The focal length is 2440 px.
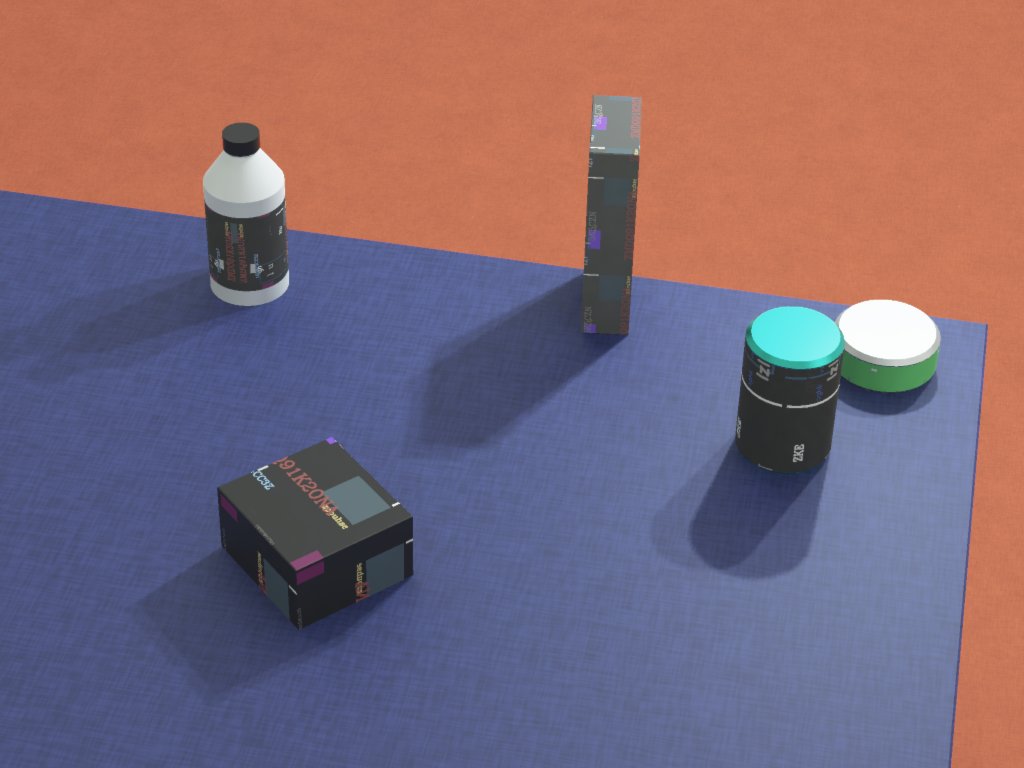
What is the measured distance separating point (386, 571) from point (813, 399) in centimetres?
34.4

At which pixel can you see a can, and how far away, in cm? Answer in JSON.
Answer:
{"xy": [789, 389], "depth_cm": 180.5}

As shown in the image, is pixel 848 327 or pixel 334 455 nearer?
pixel 334 455

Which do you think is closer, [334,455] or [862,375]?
[334,455]

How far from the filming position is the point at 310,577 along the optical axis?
1698 mm

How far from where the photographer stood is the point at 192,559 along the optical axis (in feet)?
5.83

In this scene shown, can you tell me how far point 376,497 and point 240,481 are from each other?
0.326 feet

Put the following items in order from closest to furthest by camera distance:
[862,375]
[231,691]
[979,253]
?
[231,691] → [862,375] → [979,253]

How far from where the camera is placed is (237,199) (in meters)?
1.95

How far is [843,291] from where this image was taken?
10.968 ft

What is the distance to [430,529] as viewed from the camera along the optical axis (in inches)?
71.11

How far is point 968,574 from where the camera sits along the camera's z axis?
9.554 ft

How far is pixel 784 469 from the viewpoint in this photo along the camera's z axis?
1.85 meters

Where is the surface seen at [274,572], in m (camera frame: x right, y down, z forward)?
(-0.167, 0.133, 1.719)

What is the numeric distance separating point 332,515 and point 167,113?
202.8 centimetres

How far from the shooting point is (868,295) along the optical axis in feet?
10.95

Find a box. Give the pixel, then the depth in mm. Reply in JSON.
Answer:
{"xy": [315, 532], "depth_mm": 1714}

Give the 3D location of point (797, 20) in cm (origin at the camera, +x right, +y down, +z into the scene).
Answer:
(45.6, -58.1, 390.0)

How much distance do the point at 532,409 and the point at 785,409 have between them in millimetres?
212
